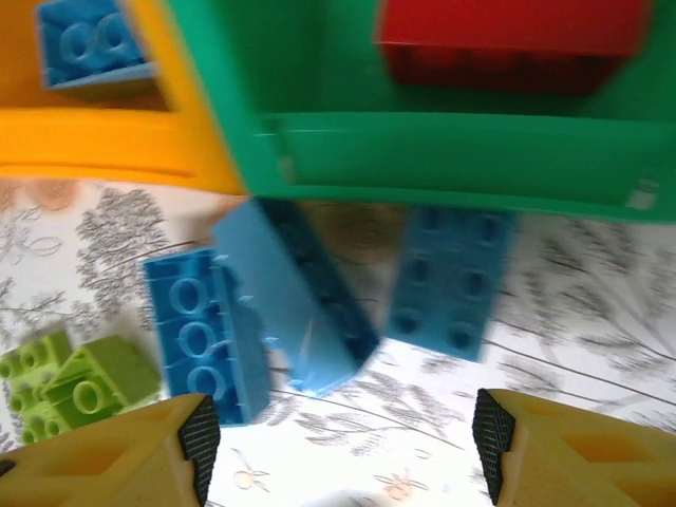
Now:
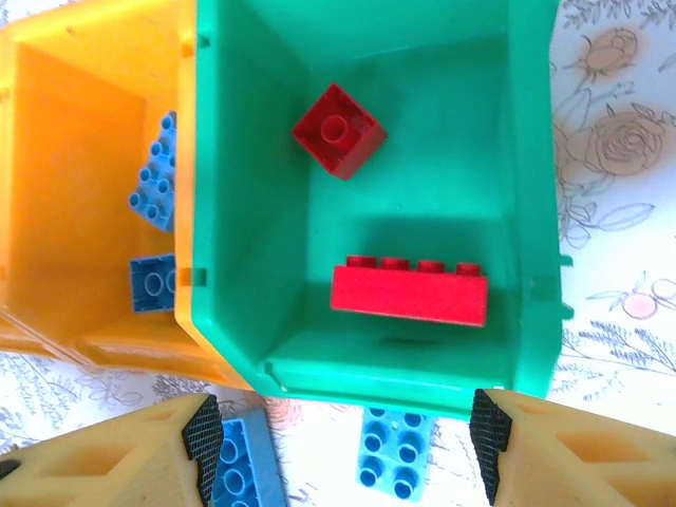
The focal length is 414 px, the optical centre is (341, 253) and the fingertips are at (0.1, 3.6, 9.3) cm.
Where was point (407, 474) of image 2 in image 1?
[467, 314]
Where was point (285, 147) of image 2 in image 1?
out of view
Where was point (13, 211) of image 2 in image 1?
out of view
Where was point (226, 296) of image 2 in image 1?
out of view
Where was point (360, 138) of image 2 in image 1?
out of view
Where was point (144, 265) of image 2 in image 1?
[59, 14]
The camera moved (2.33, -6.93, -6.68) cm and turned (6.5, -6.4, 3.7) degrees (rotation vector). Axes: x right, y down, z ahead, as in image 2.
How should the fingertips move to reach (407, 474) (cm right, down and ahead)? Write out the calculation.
Same point in image 1: (467, 314)
Lens distortion: small
With the camera's turn undone = (467, 314) rotated by (-6.5, 6.4, -3.7) degrees = (529, 356)
Disparity in x = 529 − 407 = 122 px
Pixels from centre = 529 − 341 = 188 px
Depth = (focal length × move right − pixels from centre × move ahead) / disparity = (414 × 2.33 − 188 × (-6.68)) / 122 = (964.62 − (-1255.84)) / 122 = 2220.46 / 122 = 18.2 cm
Right of the camera ≈ 2.9 cm
Down from the camera ≈ 9.9 cm
Offset = (right, down, depth) − fingertips = (2.9, 9.9, 18.2) − (0.1, 3.6, 9.3) = (2.8, 6.3, 8.9) cm
Between the fingers? no
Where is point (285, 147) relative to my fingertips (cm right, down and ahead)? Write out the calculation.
Same point in image 1: out of view, so can't triangulate
Depth ≈ 20.2 cm
Right of the camera = (x − centre x) × depth / focal length = (285 − 341) × 20.2 / 414 = -2.7 cm
Down from the camera = (y − centre y) × depth / focal length = (147 − 253) × 20.2 / 414 = -5.2 cm
Offset = (right, down, depth) − fingertips = (-2.7, -5.2, 20.2) − (0.1, 3.6, 9.3) = (-2.8, -8.8, 10.9) cm
Between the fingers? no
